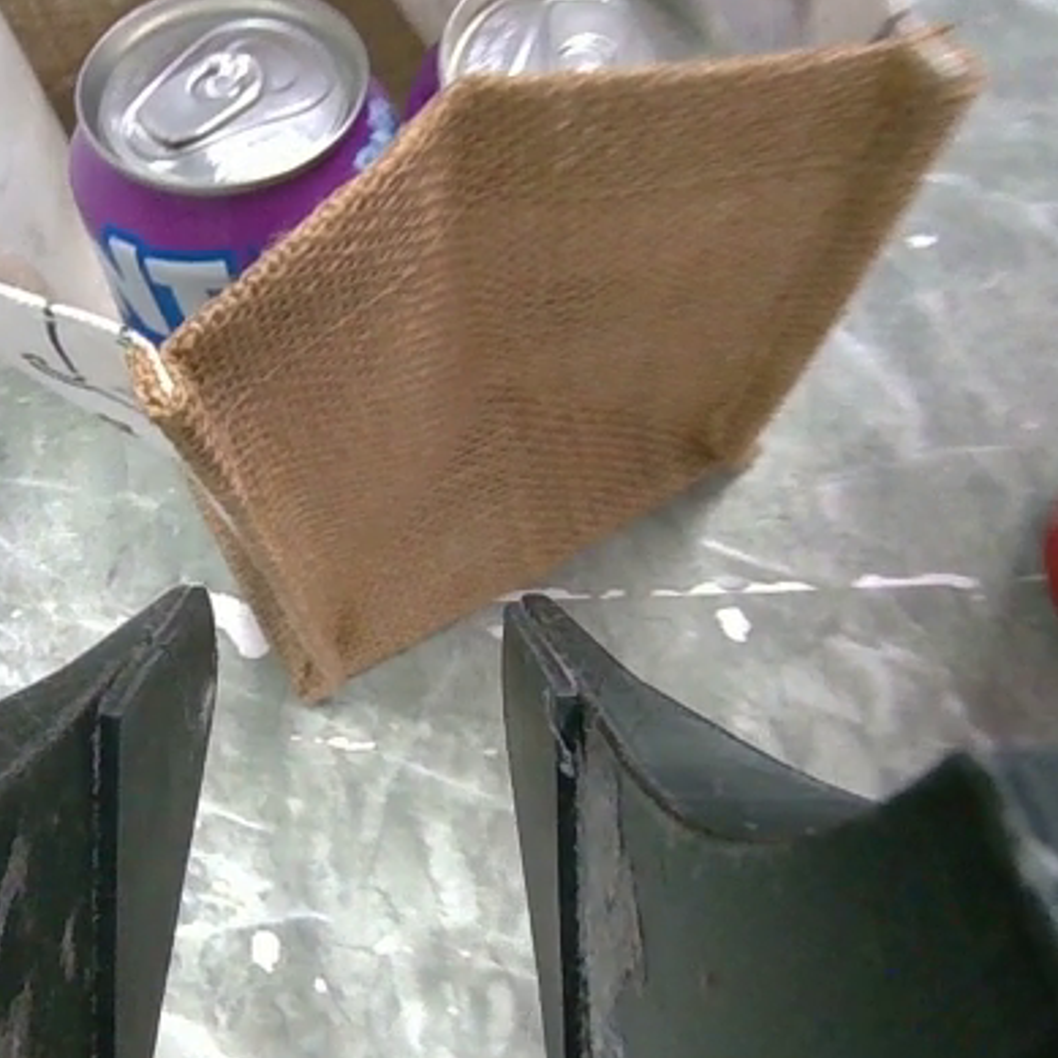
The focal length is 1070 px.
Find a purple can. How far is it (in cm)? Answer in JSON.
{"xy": [229, 101], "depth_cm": 19.8}
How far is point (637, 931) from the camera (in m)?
0.08
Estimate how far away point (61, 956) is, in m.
0.08
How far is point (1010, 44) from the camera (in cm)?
32.8
